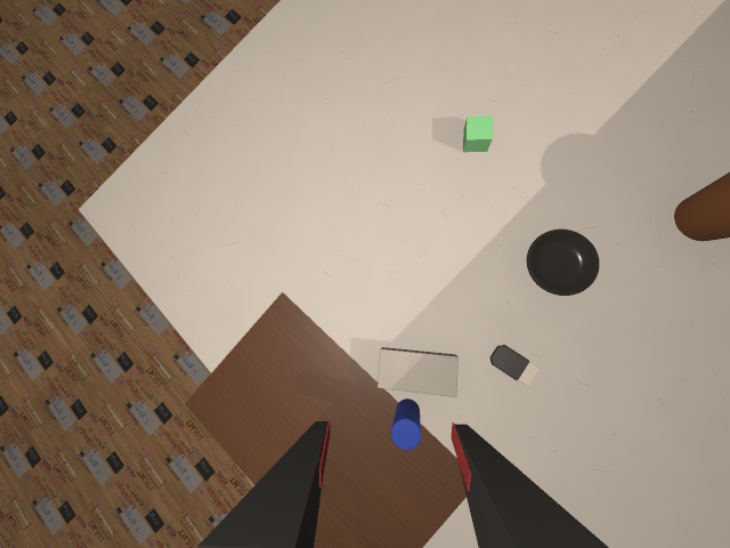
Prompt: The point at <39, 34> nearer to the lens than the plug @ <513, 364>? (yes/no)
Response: No.

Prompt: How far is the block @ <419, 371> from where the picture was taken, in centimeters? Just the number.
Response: 38.2

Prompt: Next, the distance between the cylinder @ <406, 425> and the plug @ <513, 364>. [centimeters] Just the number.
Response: 15.1

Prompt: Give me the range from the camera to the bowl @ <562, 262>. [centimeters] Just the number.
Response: 39.9

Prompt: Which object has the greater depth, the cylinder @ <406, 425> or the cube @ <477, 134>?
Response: cube

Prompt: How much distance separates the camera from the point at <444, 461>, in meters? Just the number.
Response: 0.391

